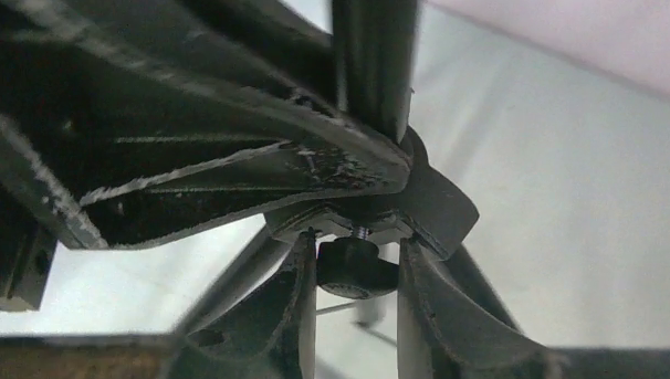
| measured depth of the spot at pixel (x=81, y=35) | 3 inches |
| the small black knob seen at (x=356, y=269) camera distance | 5 inches |
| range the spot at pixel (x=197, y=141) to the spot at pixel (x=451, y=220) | 3 inches |
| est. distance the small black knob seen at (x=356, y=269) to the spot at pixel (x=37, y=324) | 14 inches |
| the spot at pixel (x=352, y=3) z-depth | 3 inches |
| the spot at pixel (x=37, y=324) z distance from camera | 15 inches |
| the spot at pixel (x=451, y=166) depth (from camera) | 17 inches |
